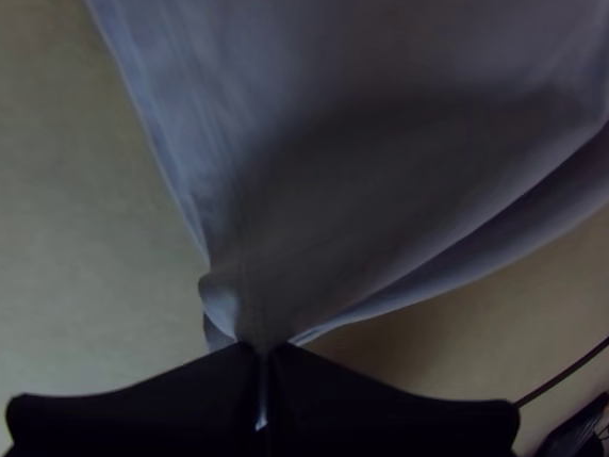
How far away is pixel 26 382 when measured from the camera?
147 mm

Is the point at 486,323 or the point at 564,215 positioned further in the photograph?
the point at 486,323

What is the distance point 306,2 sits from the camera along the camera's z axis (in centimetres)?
9.9

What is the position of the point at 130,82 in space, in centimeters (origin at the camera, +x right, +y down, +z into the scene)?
(-5.5, -4.9, 10.3)

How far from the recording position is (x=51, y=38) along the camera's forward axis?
91 mm

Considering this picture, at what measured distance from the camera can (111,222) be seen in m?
0.123

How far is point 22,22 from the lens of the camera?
8.6 cm

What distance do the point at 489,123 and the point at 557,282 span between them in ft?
0.399

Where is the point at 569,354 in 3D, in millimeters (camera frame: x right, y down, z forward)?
(217, 95, 226)

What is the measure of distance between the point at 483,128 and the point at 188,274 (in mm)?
131

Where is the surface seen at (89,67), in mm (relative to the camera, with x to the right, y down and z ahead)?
(-69, -55, 99)

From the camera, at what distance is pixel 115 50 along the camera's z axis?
9.8cm

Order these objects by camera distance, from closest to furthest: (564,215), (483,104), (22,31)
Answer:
(22,31), (483,104), (564,215)

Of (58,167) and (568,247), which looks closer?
(58,167)

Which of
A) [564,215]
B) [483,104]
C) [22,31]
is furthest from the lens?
[564,215]

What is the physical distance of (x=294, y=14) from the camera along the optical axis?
10.1 cm

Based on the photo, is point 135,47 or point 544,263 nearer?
point 135,47

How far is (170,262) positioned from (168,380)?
3.13 inches

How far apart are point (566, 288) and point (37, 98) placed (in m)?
0.289

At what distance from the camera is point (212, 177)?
0.118 meters

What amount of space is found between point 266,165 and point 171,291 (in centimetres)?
6.4

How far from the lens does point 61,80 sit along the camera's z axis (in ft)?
0.322

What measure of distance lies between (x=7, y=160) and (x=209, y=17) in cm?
9.1
